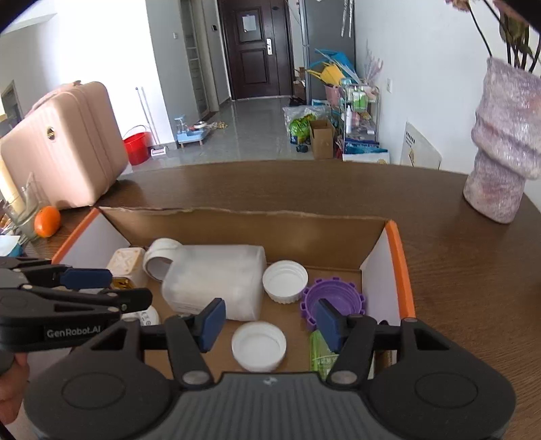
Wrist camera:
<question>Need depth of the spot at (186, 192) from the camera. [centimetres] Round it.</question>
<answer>38</answer>
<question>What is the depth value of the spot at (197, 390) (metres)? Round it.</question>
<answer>0.05</answer>
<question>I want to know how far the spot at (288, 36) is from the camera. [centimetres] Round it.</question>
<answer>307</answer>
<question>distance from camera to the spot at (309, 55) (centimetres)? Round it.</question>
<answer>202</answer>
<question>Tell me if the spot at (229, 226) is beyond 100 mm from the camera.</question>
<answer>Yes</answer>
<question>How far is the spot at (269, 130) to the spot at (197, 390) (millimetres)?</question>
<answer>2896</answer>
